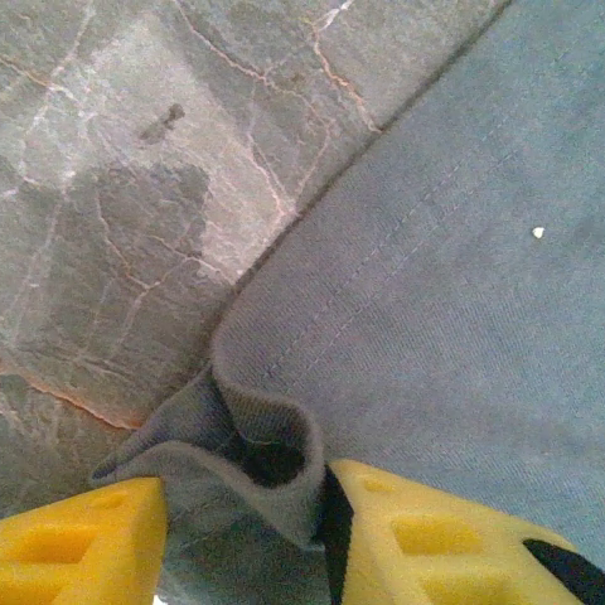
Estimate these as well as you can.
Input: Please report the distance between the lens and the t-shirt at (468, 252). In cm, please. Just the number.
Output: 10.3
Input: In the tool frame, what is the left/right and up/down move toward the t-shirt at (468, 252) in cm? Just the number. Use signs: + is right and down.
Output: +4.7, -3.7
